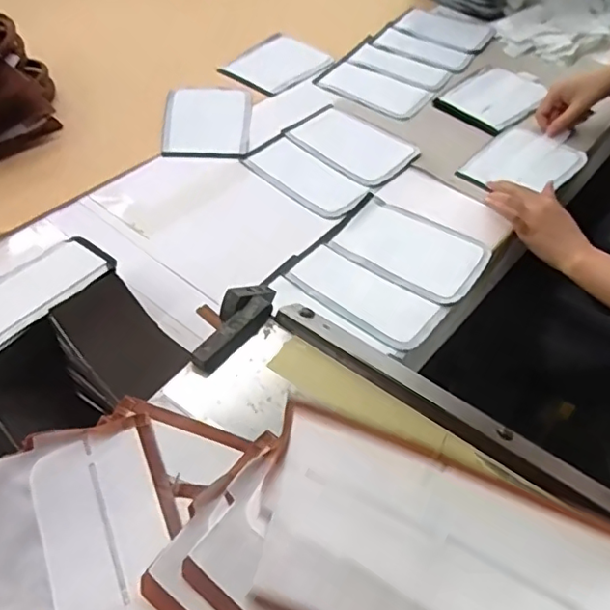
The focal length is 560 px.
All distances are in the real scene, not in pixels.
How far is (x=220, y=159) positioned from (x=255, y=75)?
0.777ft

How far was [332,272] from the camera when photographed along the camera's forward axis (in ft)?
2.245

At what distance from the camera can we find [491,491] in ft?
0.766

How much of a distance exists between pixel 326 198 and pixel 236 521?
505 mm

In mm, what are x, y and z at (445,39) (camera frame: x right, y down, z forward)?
(272, -514, 1089)

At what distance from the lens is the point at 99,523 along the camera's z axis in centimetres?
35.0

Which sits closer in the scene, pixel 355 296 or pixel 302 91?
pixel 355 296

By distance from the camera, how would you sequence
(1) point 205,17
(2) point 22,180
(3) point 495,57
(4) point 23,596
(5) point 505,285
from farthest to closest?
(1) point 205,17, (3) point 495,57, (5) point 505,285, (2) point 22,180, (4) point 23,596

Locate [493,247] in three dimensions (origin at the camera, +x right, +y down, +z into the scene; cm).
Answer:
(24.5, -7.4, 73.0)

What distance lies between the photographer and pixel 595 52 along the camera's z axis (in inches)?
42.02

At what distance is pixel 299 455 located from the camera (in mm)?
332

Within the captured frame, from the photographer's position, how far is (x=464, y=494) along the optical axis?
0.805 feet

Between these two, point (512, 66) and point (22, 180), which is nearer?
point (22, 180)

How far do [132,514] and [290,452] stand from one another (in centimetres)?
10.9

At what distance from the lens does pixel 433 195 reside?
2.612ft

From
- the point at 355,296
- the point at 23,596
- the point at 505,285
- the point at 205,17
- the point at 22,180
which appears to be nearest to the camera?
the point at 23,596

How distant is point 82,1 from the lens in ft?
3.712

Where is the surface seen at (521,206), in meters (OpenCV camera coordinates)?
(0.285, -0.130, 0.741)

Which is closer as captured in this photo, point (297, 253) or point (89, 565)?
point (89, 565)

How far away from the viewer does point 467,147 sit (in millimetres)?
870

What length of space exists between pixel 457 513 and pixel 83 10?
3.950 feet

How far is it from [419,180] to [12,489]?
2.128 ft

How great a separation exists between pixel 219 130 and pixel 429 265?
39.4 cm
